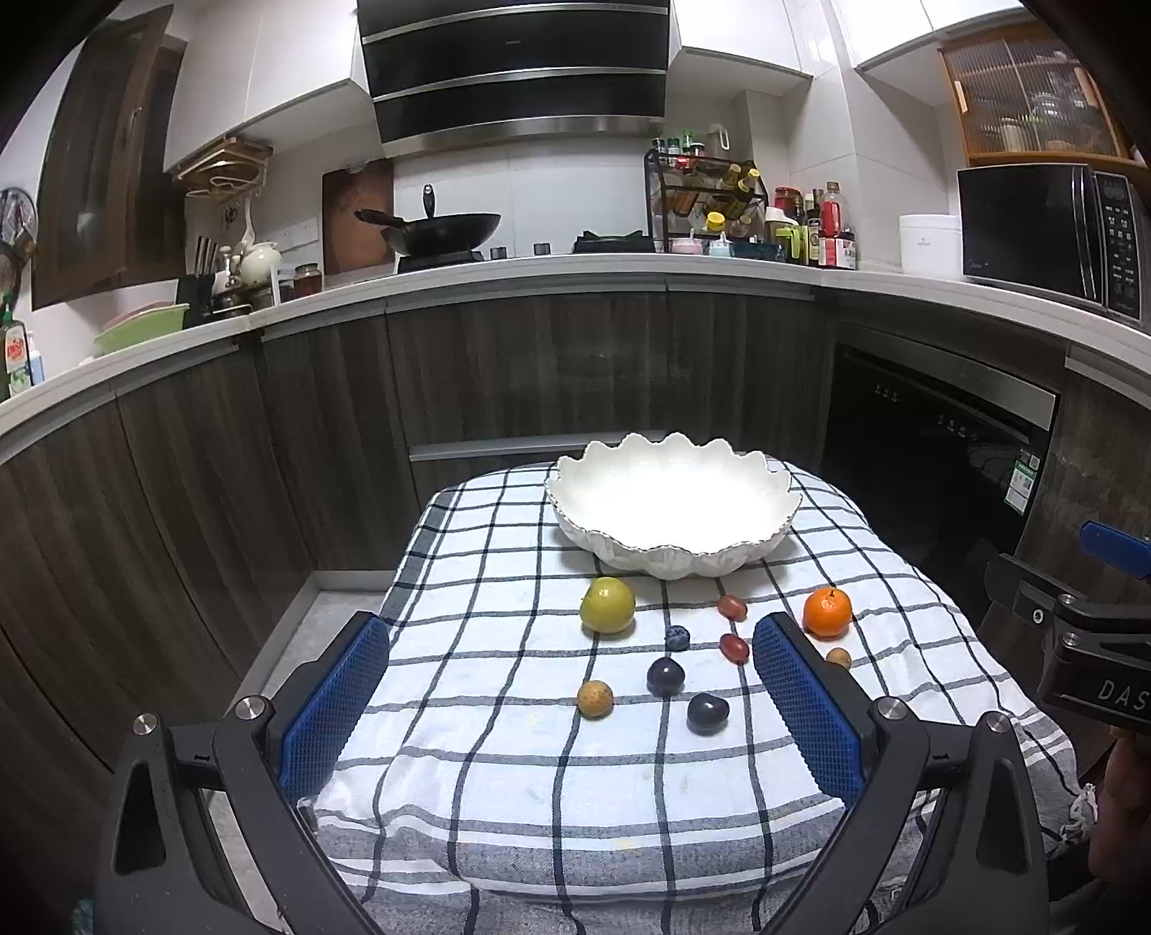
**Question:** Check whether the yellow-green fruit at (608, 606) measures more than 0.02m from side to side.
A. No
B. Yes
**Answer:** B.

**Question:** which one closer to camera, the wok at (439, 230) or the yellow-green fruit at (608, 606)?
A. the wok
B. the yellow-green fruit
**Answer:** B.

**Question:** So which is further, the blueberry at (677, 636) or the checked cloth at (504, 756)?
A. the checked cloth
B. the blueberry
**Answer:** B.

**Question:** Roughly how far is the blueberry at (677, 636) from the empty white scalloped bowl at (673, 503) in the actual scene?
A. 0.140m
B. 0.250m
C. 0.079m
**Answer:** B.

